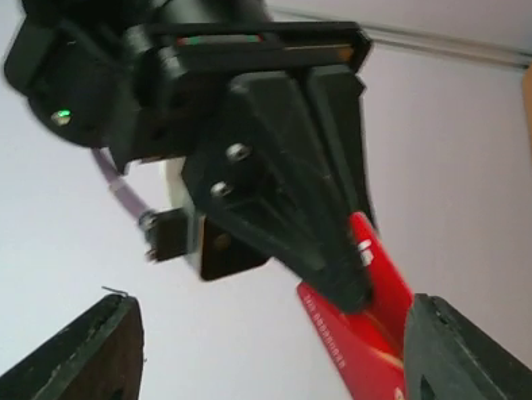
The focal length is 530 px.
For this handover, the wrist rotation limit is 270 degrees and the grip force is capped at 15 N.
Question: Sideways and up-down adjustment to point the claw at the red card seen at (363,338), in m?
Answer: 0.028 m to the right / 0.055 m down

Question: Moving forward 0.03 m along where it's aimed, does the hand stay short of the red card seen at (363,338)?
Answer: yes

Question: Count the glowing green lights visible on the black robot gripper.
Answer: There is one glowing green light.

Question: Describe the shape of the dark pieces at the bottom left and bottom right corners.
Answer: Tapered, with blunt ends

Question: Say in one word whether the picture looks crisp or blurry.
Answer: Blurry

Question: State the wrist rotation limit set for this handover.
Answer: 270 degrees

